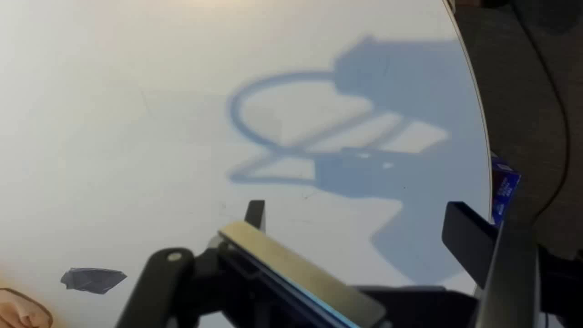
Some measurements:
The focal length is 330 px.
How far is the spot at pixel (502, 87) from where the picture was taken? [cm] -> 95.9
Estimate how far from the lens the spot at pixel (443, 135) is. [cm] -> 26.5
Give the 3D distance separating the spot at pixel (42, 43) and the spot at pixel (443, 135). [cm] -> 31.9
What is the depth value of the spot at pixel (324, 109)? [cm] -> 26.3
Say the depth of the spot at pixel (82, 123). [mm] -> 284
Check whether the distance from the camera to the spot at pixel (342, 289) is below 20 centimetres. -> yes
